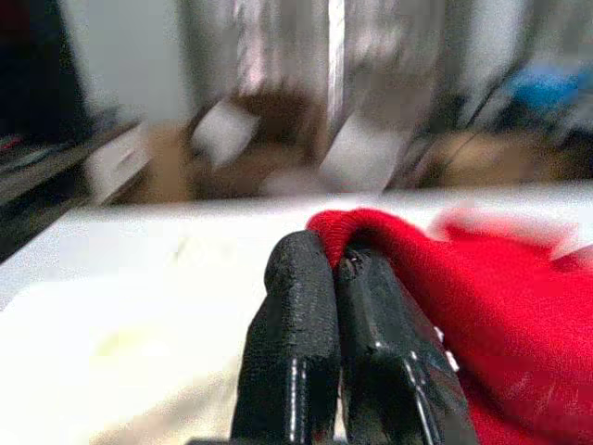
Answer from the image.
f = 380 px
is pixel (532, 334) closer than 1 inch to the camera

No

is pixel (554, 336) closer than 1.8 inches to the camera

No

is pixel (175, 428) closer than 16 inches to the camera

Yes

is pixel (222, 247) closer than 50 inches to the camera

Yes

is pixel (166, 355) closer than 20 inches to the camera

Yes

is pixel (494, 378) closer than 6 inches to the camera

Yes

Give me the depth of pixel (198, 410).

Around 10.0 inches

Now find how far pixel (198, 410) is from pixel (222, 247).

Around 11.8 inches

